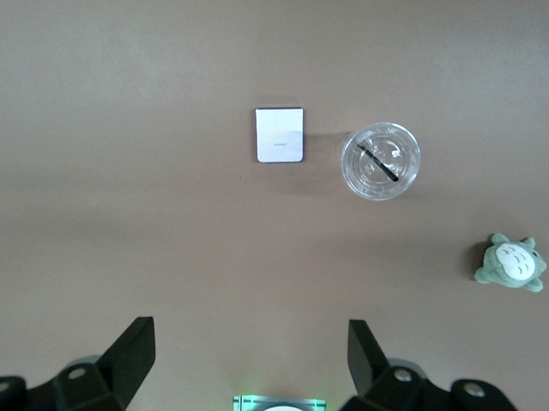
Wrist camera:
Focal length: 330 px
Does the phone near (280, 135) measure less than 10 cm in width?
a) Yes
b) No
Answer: a
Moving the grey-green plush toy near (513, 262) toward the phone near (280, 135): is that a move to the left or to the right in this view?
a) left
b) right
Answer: a
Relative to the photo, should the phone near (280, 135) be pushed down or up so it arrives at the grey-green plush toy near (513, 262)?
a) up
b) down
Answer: b
